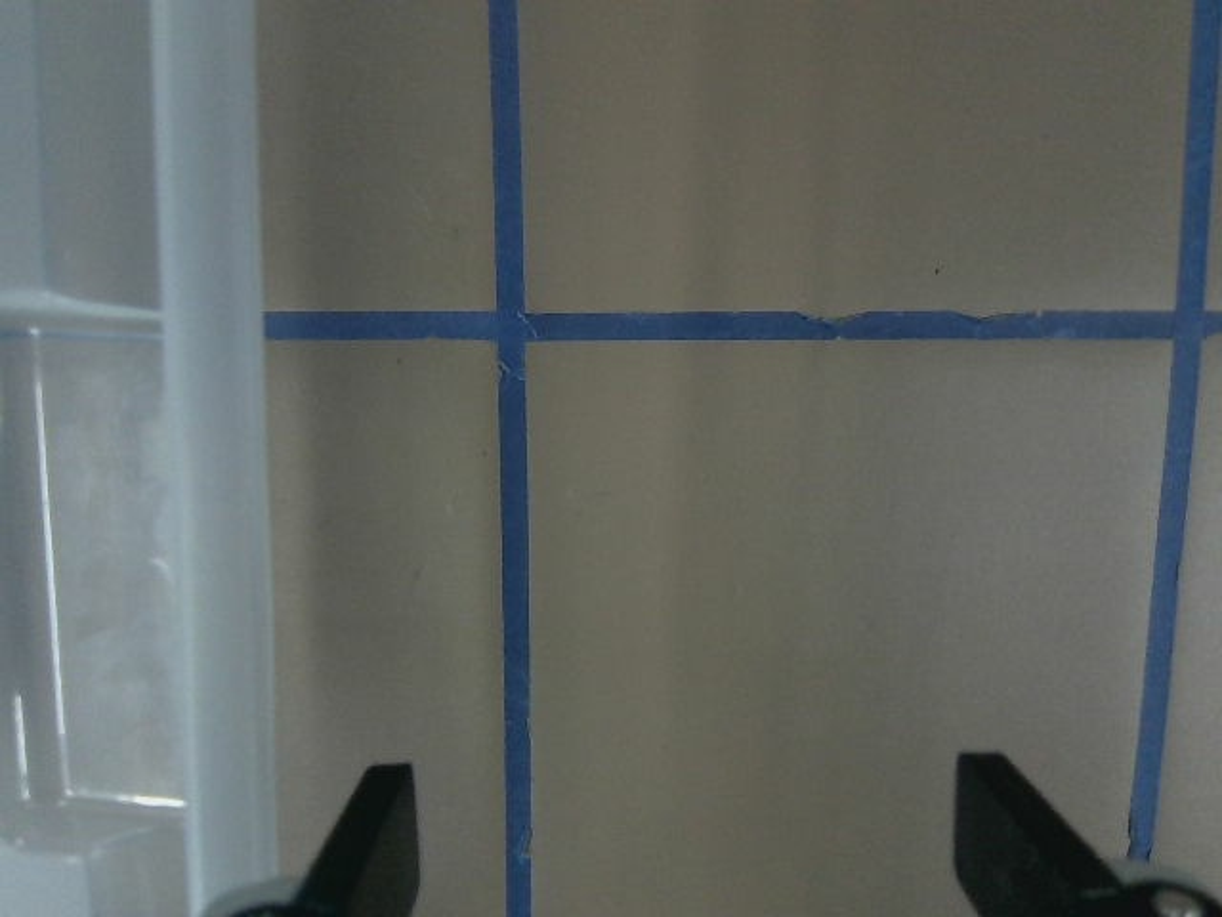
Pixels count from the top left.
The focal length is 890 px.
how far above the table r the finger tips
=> 171 millimeters
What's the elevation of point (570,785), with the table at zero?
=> 0 millimeters
